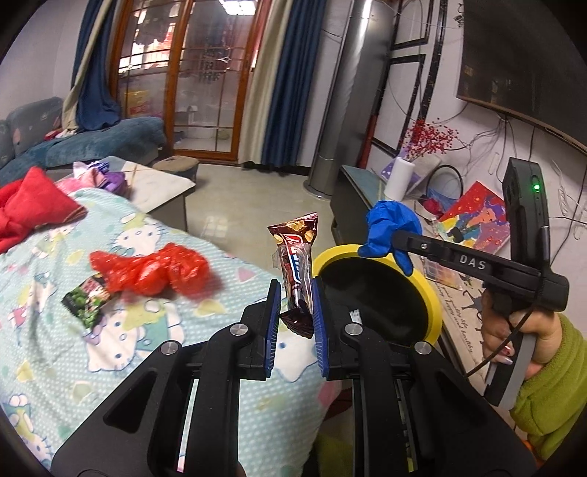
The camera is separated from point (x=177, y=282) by 20.5 centimeters.
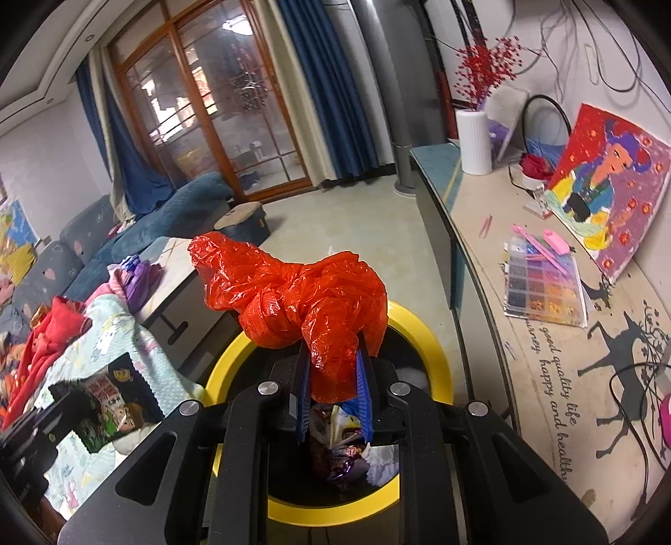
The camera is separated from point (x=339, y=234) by 142.0 centimeters.
